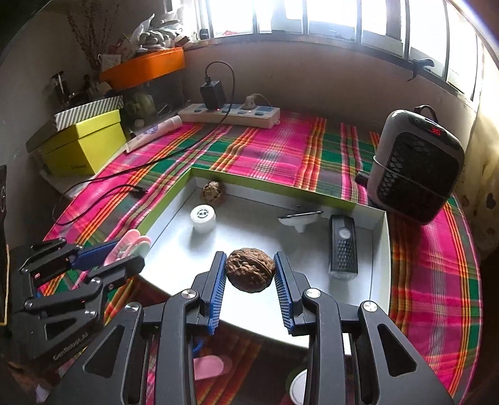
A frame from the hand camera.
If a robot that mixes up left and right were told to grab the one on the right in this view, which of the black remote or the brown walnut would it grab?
The brown walnut
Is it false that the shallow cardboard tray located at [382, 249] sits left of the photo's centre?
Yes
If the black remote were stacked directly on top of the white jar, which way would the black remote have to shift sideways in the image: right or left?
Left
